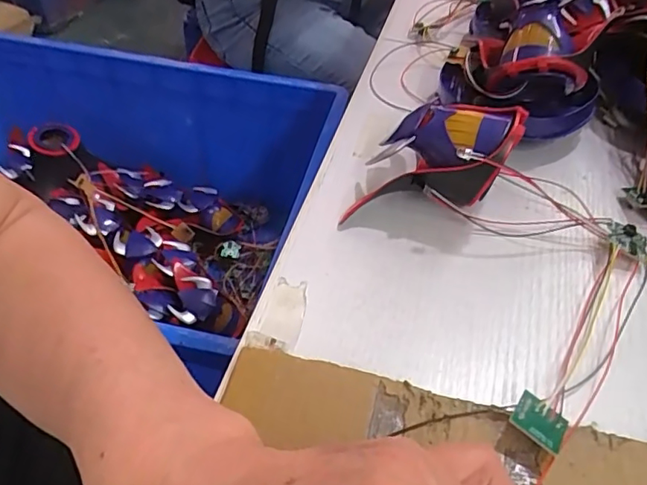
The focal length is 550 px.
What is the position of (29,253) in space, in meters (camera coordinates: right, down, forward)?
(-0.132, 0.005, 0.252)

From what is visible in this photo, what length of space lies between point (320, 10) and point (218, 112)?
0.28 m

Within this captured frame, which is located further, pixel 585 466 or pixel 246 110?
pixel 246 110

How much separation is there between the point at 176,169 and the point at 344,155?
0.54 m

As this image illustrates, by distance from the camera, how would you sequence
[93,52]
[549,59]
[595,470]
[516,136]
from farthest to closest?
[93,52] → [549,59] → [516,136] → [595,470]

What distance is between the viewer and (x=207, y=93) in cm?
74.8

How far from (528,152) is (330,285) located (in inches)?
7.44

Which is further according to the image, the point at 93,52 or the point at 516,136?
the point at 93,52

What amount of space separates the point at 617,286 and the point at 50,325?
282 mm

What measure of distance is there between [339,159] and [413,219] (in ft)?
0.24

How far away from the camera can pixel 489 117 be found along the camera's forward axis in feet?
1.03

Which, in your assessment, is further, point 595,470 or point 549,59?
point 549,59

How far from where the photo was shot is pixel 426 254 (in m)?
0.31

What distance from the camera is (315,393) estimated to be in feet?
0.82

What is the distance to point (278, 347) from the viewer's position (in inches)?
10.36

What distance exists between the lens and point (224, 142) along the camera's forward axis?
80.6cm

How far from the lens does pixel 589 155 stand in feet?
1.29

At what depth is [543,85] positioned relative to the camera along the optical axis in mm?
359

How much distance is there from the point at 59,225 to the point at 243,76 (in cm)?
48.9

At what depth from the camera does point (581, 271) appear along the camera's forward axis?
0.998 feet

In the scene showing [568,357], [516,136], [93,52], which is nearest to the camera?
[568,357]

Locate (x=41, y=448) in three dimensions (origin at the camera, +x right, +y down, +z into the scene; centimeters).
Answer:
(-19.7, 14.4, 39.0)

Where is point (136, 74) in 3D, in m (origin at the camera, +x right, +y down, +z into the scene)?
(-0.254, -0.230, 0.757)
